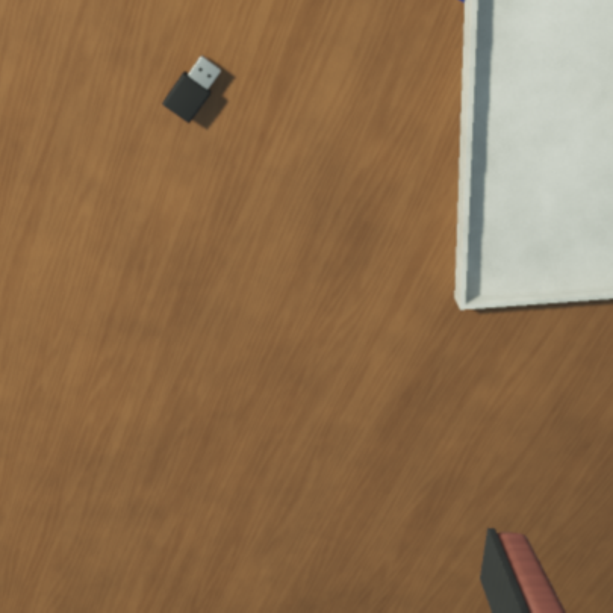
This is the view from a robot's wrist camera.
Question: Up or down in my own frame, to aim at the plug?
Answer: Up.

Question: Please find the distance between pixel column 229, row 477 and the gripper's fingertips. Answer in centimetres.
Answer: 38.0 centimeters.

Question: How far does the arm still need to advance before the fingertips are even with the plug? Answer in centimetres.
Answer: 28.1 centimeters.

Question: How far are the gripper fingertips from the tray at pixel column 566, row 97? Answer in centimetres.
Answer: 33.4 centimeters.

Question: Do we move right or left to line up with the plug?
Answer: Left.

